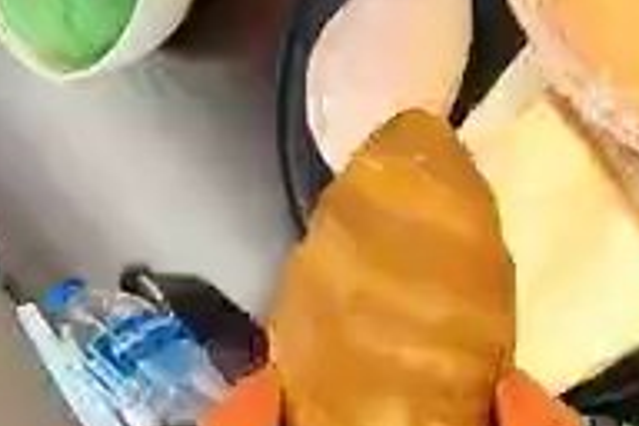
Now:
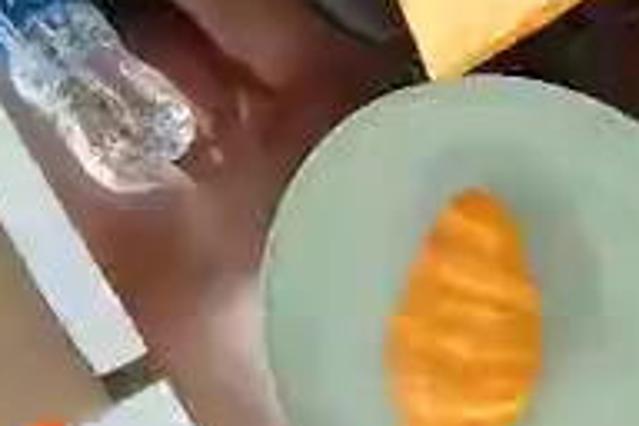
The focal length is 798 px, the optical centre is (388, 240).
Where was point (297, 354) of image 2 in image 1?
out of view
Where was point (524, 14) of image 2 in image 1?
[574, 374]
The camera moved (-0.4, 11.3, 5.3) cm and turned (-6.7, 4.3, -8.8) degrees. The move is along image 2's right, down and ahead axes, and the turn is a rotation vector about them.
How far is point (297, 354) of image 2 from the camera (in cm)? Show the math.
Match in image 1: out of view, so can't triangulate
Estimated depth: about 43.0 cm
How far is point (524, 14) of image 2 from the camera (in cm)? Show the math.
Match in image 1: (574, 374)
Lens distortion: small
Without the rotation = (574, 374) rotated by (6.7, -4.3, 8.8) degrees = (495, 300)
Shift in y = 300 - 14 = 286 px
Pixels from centre = 300 - 240 = 60 px
Depth = (focal length * move down - pixels from centre * move ahead) / shift = (798 * 11.3 - 60 * 5.3) / 286 = (9017.4 - 318) / 286 = 8699.4 / 286 = 30.4 cm
